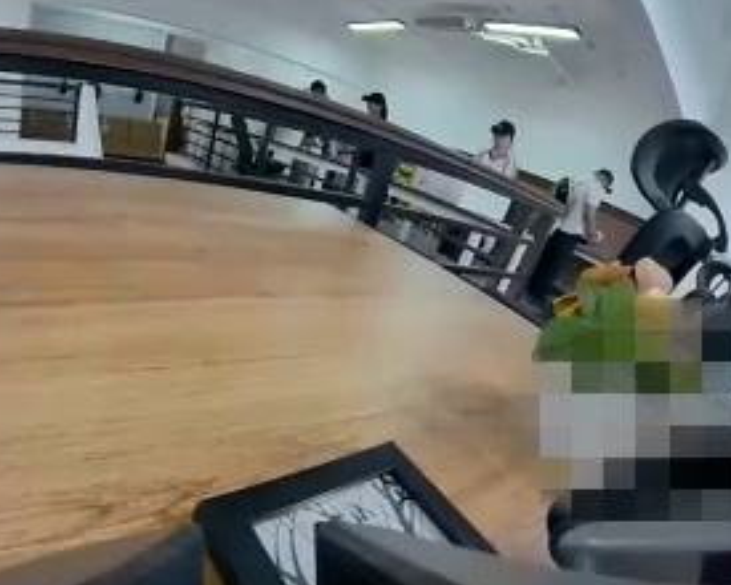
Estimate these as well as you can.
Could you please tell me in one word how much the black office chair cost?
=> Unknown
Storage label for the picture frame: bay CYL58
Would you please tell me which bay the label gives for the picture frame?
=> The label gives bay CYL58.
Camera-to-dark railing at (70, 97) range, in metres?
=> 4.050 m
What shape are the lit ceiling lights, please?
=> Long and rectangular
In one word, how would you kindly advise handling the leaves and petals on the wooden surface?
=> Gently
